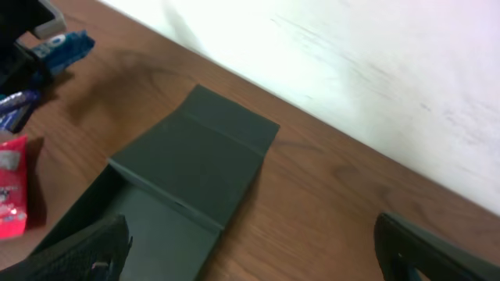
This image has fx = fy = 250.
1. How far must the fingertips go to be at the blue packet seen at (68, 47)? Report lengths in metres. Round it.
0.43 metres.
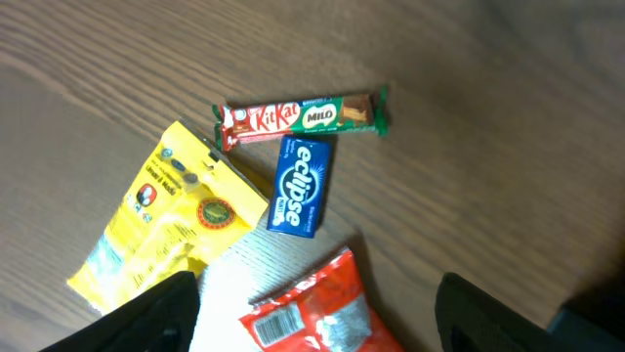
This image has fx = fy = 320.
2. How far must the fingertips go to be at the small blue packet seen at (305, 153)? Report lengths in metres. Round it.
0.16 metres.
